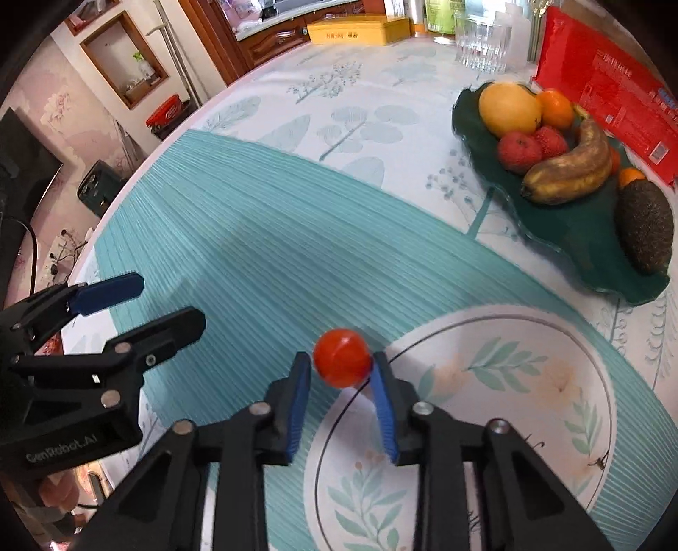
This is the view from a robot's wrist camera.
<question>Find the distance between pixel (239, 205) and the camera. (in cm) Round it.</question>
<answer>19 cm.</answer>
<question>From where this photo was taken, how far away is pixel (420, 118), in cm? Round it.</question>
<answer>19 cm.</answer>
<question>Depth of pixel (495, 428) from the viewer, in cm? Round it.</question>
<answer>6 cm.</answer>
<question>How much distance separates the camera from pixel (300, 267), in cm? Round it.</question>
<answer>16 cm.</answer>
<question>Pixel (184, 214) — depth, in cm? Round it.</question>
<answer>21 cm.</answer>
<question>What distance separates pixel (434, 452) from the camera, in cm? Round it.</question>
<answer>6 cm.</answer>
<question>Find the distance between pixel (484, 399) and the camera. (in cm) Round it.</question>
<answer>11 cm.</answer>
